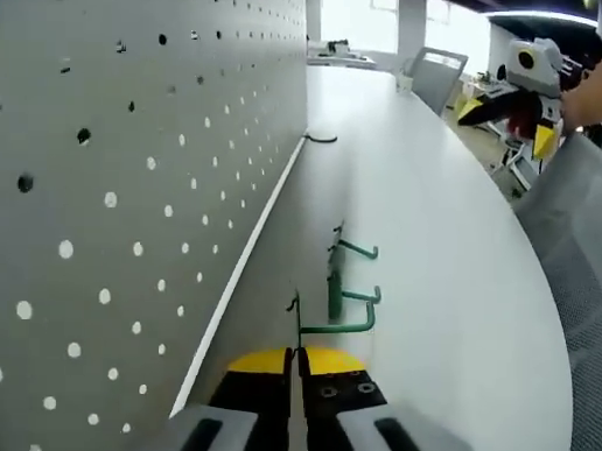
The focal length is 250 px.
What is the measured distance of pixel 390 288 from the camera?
193mm

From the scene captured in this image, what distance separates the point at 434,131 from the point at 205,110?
0.561 m

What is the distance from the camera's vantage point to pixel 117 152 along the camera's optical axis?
6.8 centimetres

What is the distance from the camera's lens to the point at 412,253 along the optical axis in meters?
0.222

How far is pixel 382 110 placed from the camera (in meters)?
0.601

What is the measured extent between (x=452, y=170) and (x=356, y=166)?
0.577 feet

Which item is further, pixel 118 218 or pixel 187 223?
pixel 187 223

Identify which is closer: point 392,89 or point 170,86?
point 170,86

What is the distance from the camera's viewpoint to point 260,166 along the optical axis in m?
0.226

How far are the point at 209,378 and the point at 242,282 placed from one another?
0.085m

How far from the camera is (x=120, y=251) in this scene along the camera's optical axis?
0.253ft

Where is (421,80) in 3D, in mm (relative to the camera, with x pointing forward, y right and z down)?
(962, 603, -716)

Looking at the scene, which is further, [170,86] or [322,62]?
[322,62]

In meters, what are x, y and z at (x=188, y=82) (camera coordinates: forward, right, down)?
(0.099, -0.055, -0.072)

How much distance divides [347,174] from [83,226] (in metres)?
0.311

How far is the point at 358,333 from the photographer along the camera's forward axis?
0.539 feet

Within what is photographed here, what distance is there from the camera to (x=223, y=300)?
18.0cm

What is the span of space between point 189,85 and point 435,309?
23.1 cm

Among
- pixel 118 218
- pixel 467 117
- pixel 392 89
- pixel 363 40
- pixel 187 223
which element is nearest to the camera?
pixel 118 218

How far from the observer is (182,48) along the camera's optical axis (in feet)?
0.280

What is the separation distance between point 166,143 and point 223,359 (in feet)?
0.464

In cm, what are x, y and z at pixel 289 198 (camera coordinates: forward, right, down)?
(28.6, -1.3, -3.1)

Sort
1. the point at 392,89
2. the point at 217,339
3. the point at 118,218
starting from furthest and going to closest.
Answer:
the point at 392,89 → the point at 217,339 → the point at 118,218
